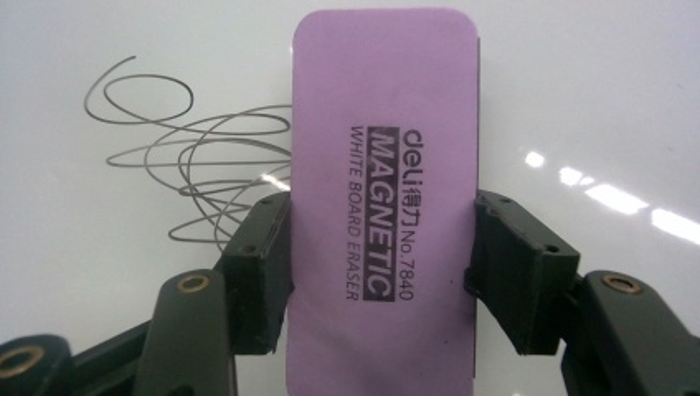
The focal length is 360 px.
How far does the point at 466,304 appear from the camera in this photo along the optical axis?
3.73 inches

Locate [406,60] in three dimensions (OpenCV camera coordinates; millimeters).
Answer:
(15, -35, 91)

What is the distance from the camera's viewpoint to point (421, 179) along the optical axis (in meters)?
0.09

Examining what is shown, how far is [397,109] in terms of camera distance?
0.302 feet

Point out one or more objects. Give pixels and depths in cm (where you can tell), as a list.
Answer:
- black scribble [185,141]
- purple eraser [383,190]: 9.4 cm

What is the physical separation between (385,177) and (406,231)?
16mm

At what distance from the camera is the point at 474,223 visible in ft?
0.31

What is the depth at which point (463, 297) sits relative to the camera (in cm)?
9.5

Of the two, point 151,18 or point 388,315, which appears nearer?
point 388,315

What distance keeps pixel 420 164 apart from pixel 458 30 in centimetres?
3.6

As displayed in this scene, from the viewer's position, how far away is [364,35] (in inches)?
3.65

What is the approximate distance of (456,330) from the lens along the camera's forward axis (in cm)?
9.5

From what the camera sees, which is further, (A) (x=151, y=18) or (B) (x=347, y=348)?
(A) (x=151, y=18)

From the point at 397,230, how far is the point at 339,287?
2.2 cm

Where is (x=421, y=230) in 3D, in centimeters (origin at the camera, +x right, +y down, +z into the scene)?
(1.9, 0.9, 9.5)

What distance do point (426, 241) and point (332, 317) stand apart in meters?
0.03

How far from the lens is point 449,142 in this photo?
93mm

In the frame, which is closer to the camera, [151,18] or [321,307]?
[321,307]
